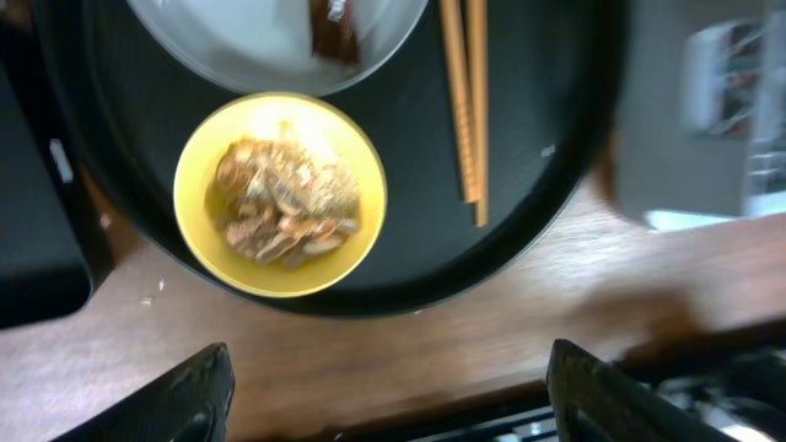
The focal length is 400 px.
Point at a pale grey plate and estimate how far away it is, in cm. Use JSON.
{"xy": [247, 38], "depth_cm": 25.4}
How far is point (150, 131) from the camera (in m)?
0.26
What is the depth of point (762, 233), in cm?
35.6
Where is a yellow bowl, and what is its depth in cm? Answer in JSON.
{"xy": [280, 194], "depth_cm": 26.1}
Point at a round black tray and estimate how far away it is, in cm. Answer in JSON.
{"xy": [540, 209], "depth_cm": 30.5}
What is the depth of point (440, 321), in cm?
32.8
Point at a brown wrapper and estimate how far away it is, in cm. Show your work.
Location: (333, 26)
Edges: (312, 33), (354, 31)
Size in the image = sqrt((354 - 312)^2 + (33 - 31)^2) = 42 px
Physical size: about 2.5 cm
Distance from the camera = focal length * physical size / size in the image = 400 * 2.5 / 42 = 23.8 cm
